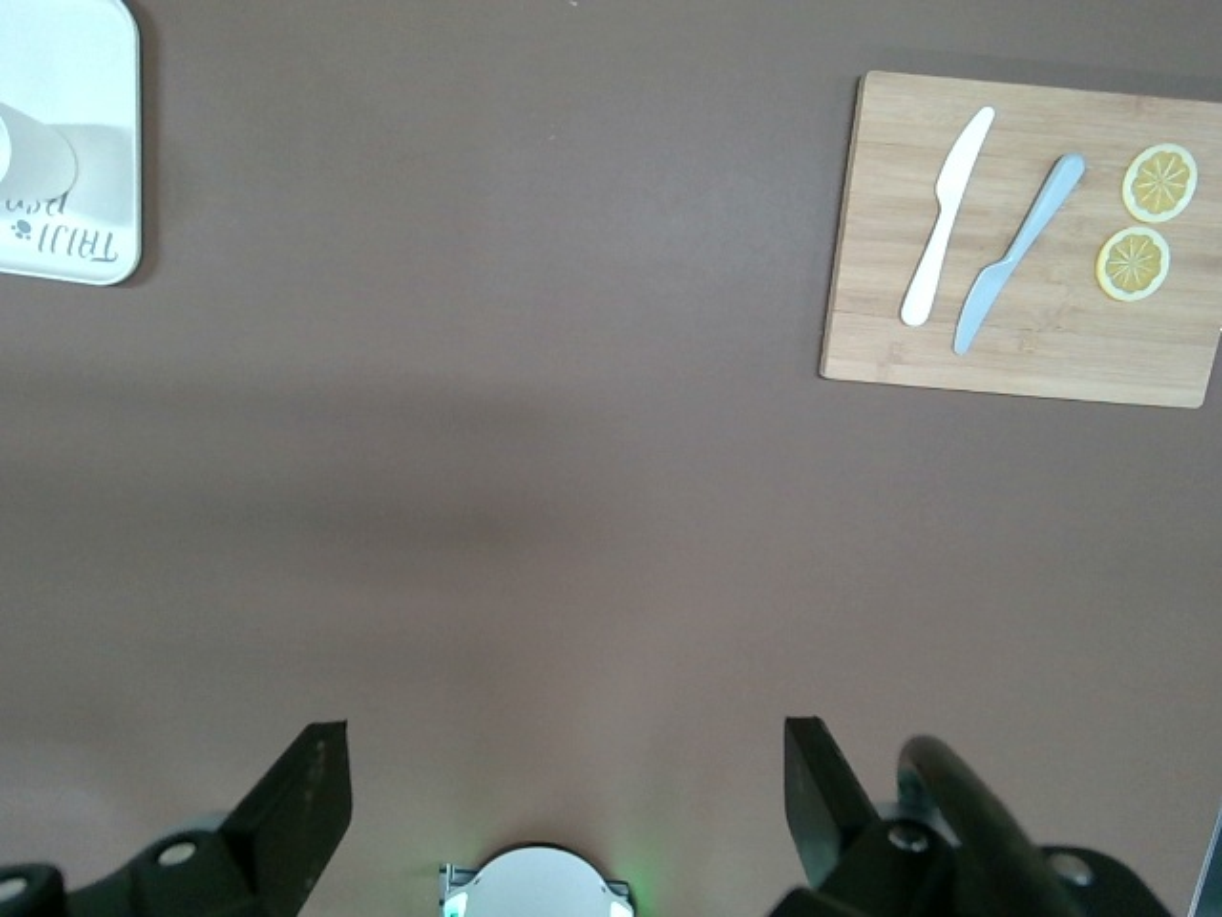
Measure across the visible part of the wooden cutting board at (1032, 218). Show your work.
True size: about 24.2 cm
Opposite edges: (1016, 393), (1045, 89)
Size in the image = sqrt((1045 - 1016)^2 + (393 - 89)^2) = 305 px
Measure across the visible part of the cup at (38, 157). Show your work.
True size: about 5.7 cm
Opposite edges: (38, 123), (38, 199)
Size in the image = 199 - 123 = 76 px
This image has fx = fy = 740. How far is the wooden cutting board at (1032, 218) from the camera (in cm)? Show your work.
Distance from the camera = focal length * true size / size in the image = 740 * 24.2 / 305 = 58.7 cm
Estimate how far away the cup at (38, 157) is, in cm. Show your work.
Distance from the camera = focal length * true size / size in the image = 740 * 5.7 / 76 = 55.5 cm
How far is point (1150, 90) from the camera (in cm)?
58.5
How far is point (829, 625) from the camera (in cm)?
68.0
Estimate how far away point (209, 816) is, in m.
0.714
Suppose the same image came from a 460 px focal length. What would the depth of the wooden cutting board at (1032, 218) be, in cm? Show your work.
Distance from the camera = focal length * true size / size in the image = 460 * 24.2 / 305 = 36.5 cm
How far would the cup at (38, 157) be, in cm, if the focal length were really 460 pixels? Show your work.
Distance from the camera = focal length * true size / size in the image = 460 * 5.7 / 76 = 34.5 cm
